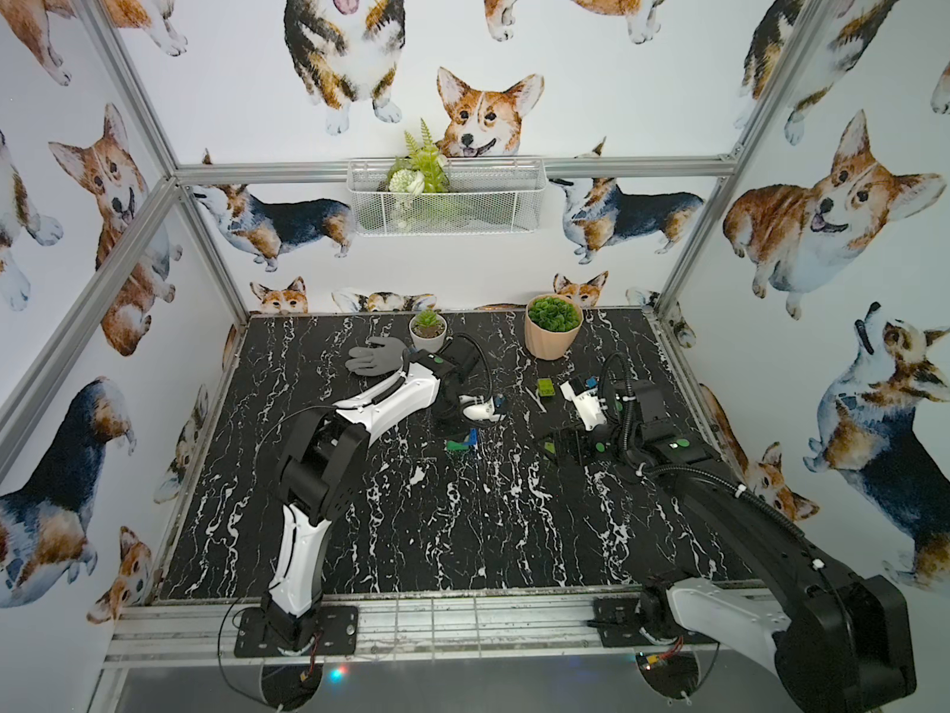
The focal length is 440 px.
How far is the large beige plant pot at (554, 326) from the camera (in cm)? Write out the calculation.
True span ≈ 13.6 cm
Edges: (525, 326), (582, 326)
Span in pixels = 582 - 525 = 57 px
Distance from the camera = focal length × true span / span in pixels = 440 × 13.6 / 57 = 105.0 cm
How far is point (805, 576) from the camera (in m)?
0.431
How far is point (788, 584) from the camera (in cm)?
44.3
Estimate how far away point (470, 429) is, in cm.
83.2
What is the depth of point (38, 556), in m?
0.608
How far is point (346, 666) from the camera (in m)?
0.768
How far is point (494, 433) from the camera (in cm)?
99.9
